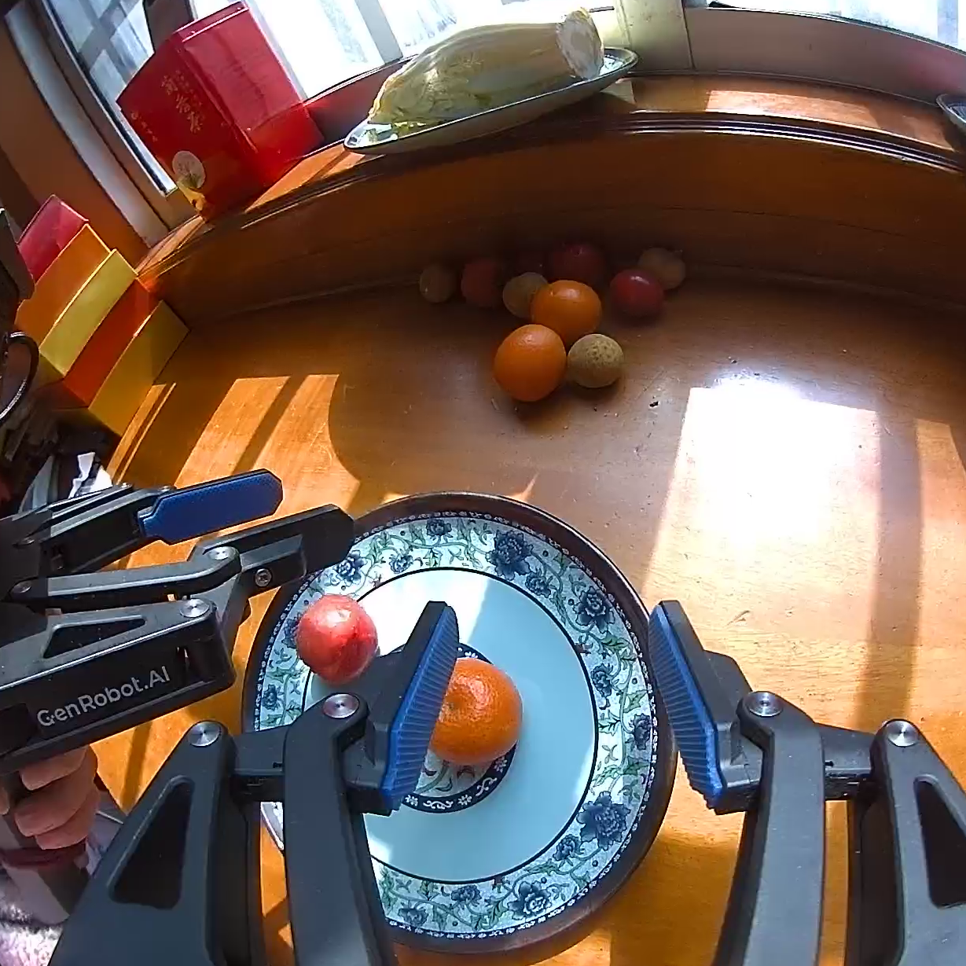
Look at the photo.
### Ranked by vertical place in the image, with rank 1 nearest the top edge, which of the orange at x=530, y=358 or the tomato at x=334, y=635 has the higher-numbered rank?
the tomato

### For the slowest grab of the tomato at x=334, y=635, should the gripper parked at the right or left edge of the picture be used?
right

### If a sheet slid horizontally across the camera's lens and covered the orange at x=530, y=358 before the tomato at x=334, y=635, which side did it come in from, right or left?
right

